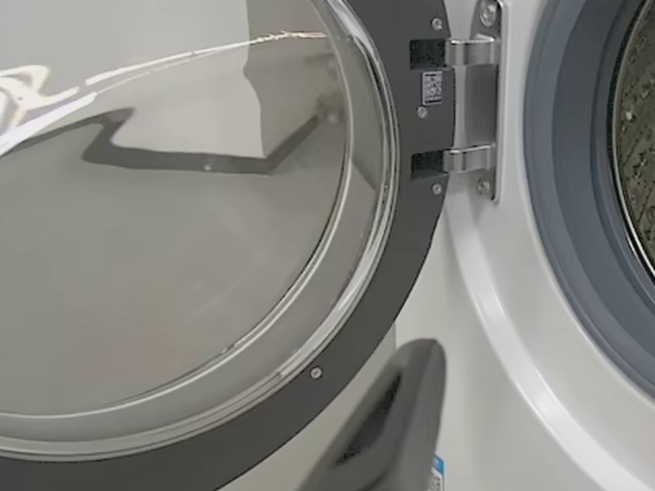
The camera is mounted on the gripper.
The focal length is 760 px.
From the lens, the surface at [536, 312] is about 53.8 cm away.
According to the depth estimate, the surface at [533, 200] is 51.3 cm from the camera.
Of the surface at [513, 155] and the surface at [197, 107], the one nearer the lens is the surface at [197, 107].
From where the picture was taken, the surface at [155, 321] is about 47.3 cm away.
